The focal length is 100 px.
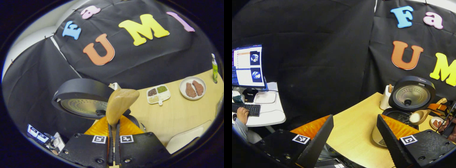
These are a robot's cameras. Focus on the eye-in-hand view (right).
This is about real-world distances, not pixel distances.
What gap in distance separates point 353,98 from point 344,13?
1.08m

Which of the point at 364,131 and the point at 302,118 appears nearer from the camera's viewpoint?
the point at 364,131

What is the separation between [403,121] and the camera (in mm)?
421

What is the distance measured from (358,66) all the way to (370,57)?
0.648 ft

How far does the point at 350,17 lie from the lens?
68.2cm

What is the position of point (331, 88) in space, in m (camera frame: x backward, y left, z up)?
(-0.944, 0.129, -0.053)

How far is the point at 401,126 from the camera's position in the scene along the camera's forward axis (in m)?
0.10

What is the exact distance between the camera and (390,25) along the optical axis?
758 mm

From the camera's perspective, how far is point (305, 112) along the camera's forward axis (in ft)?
2.93

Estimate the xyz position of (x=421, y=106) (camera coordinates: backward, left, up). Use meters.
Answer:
(-0.347, -0.384, -0.144)

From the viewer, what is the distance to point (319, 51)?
71.5cm

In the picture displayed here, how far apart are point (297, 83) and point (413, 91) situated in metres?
0.80

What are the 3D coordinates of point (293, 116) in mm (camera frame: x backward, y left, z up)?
(-828, 540, -385)

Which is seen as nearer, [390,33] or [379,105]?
[379,105]

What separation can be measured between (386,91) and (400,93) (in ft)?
0.96

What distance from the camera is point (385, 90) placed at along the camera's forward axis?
0.70 m

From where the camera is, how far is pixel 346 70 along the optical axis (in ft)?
3.09

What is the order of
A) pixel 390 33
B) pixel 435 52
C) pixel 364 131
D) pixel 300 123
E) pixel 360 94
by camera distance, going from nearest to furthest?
pixel 364 131 < pixel 435 52 < pixel 390 33 < pixel 300 123 < pixel 360 94

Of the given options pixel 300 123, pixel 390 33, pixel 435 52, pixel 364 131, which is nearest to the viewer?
pixel 364 131

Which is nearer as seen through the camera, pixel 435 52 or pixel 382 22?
pixel 435 52

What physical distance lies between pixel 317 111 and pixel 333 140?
623 millimetres

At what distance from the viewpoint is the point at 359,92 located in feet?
3.90

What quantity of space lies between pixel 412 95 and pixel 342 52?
704mm
